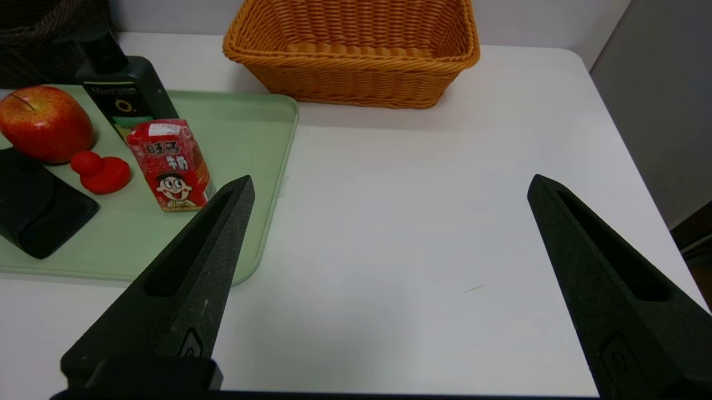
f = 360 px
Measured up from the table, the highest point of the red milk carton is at 95 mm.
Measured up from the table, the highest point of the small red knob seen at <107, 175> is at 42 mm.
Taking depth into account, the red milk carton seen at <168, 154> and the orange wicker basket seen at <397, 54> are 354 mm apart.
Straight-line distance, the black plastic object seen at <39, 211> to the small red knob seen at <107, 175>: 66 mm.
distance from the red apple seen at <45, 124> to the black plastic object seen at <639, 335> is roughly 493 mm
